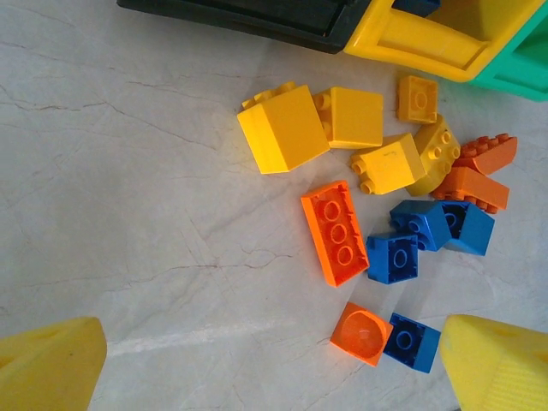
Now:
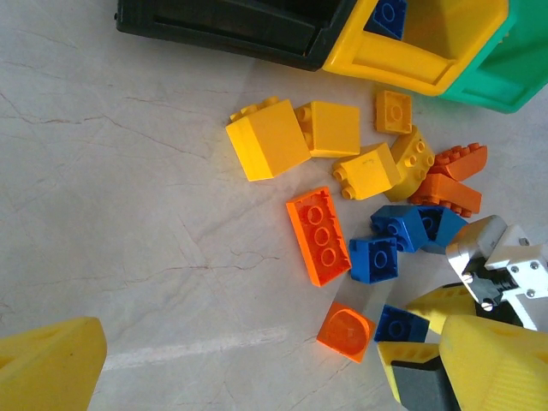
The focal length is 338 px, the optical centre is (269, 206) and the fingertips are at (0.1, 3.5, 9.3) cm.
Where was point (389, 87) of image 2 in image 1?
[414, 72]
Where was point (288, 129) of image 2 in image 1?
[306, 118]
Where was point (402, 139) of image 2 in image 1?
[425, 130]
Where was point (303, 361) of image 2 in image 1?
[315, 364]
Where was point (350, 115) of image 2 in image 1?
[373, 102]
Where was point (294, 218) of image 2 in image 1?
[310, 214]
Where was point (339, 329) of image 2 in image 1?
[353, 331]
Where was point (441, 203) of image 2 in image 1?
[466, 198]
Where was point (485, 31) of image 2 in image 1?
[526, 9]
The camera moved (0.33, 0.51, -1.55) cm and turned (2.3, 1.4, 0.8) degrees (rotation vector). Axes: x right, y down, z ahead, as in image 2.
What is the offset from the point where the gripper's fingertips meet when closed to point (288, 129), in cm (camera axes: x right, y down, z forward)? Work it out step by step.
In image 1: (306, 118)
Lens distortion: small
Corrected for the turn = (306, 118) rotated by (-2.3, -1.4, -0.8) degrees = (296, 132)
Disparity in x = 296 − 288 = 8 px, too small to triangulate
Estimated depth ≈ 19.9 cm
Right of the camera = (x − centre x) × depth ÷ focal length = (288 − 269) × 19.9 ÷ 338 = 1.1 cm
Down from the camera = (y − centre y) × depth ÷ focal length = (129 − 206) × 19.9 ÷ 338 = -4.5 cm
From the fingertips = (right, down, depth) − fingertips = (1.1, -4.5, 19.9) − (0.1, 3.5, 9.3) = (1.0, -8.0, 10.6) cm
Would the fingertips close on that exact spot? no
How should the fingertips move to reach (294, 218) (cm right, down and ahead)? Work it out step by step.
In image 1: (310, 214)
Lens distortion: small
Corrected for the turn = (310, 214) rotated by (-2.3, -1.4, -0.8) degrees = (302, 227)
Disparity in y = 227 − 218 = 9 px, too small to triangulate
Estimated depth ≈ 22.7 cm
Right of the camera = (x − centre x) × depth ÷ focal length = (294 − 269) × 22.7 ÷ 338 = 1.7 cm
Down from the camera = (y − centre y) × depth ÷ focal length = (218 − 206) × 22.7 ÷ 338 = 0.8 cm
From the fingertips = (right, down, depth) − fingertips = (1.7, 0.8, 22.7) − (0.1, 3.5, 9.3) = (1.6, -2.7, 13.4) cm
Would the fingertips close on that exact spot? no
